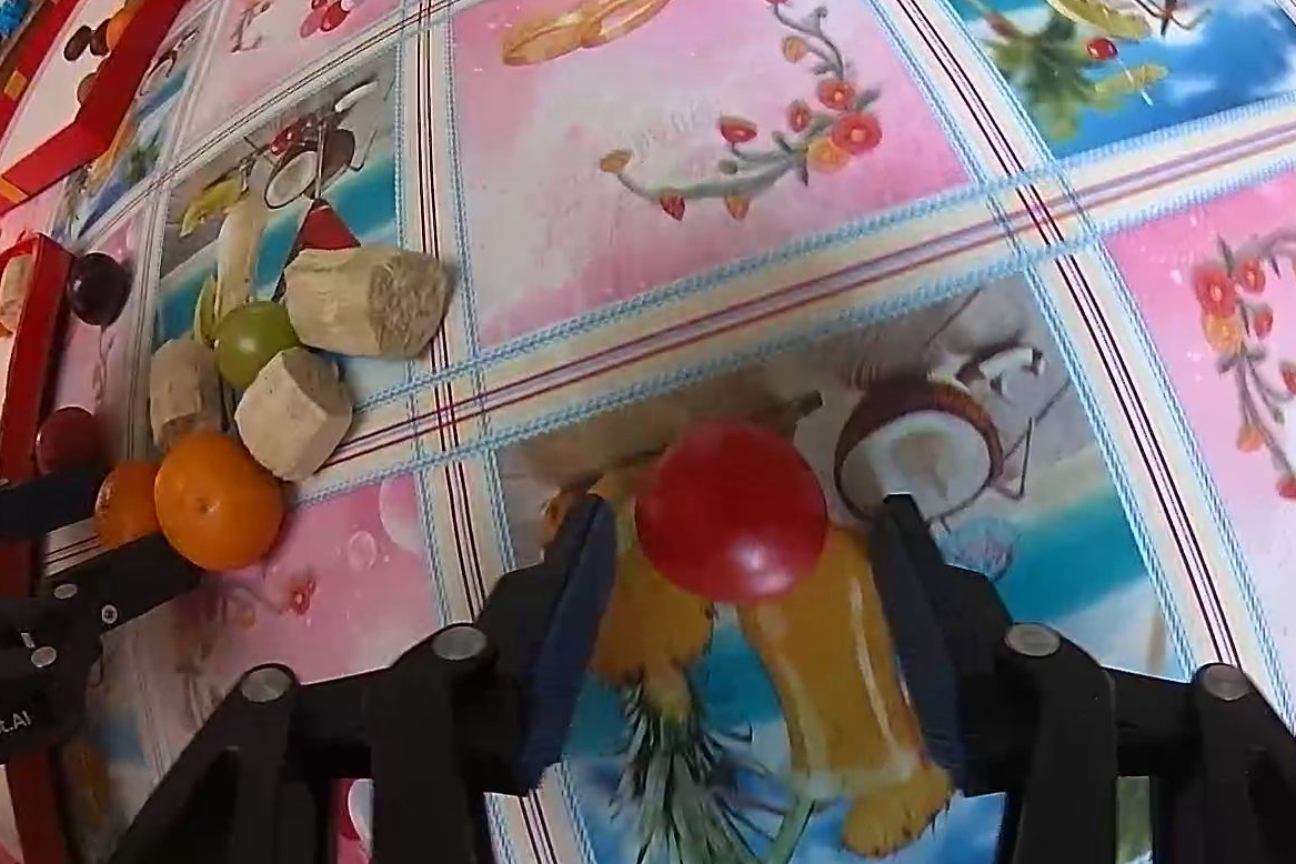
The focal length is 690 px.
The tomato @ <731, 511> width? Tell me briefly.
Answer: Looks like 3.1cm.
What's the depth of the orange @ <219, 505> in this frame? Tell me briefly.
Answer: 12.4cm, roughly.
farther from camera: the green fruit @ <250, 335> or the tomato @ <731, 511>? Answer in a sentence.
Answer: The farther one is the green fruit.
